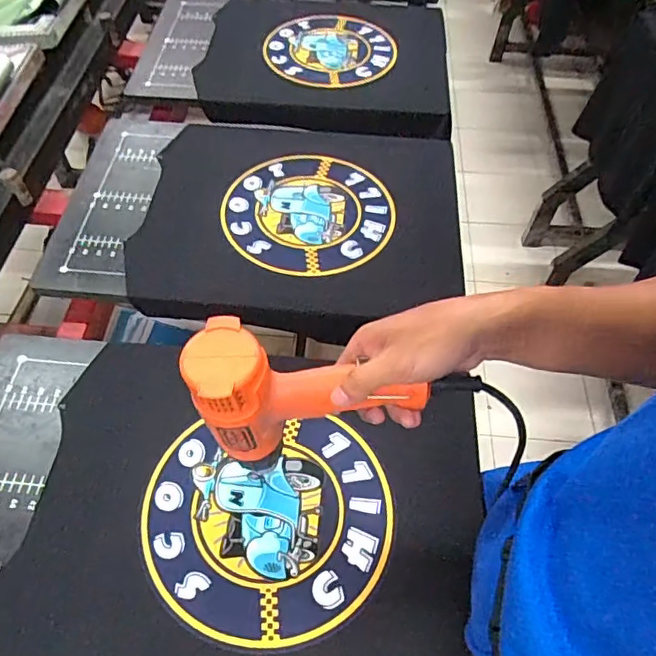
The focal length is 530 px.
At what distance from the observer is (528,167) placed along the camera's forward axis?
8.421ft

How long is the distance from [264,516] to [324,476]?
0.080 m

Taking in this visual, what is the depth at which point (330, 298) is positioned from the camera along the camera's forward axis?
742 mm

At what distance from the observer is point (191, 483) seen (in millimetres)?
560

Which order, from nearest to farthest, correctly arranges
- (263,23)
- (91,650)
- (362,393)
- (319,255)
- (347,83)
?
(362,393), (91,650), (319,255), (347,83), (263,23)

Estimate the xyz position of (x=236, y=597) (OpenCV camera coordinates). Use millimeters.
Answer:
(-90, 265, 491)

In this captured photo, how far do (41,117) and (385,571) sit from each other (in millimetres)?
984

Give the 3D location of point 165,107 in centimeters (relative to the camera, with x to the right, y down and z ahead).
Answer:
(-31.6, -42.1, 106.7)

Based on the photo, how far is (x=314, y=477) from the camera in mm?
574

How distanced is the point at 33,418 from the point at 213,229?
1.264ft

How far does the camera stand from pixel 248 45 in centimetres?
118.6

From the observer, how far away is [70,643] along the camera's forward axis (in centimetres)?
45.1

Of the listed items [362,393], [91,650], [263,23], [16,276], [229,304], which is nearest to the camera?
[362,393]

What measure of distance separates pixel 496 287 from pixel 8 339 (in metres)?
1.735

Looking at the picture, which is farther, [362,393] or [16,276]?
[16,276]

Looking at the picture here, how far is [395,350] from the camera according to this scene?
0.377 meters

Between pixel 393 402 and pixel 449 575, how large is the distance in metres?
0.231

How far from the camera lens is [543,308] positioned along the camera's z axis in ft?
1.272

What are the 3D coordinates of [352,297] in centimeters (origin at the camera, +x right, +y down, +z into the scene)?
(3.2, -3.9, 75.1)

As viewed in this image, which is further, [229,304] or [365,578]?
[229,304]

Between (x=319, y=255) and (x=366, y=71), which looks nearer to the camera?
(x=319, y=255)

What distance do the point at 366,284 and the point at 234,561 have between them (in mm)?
422
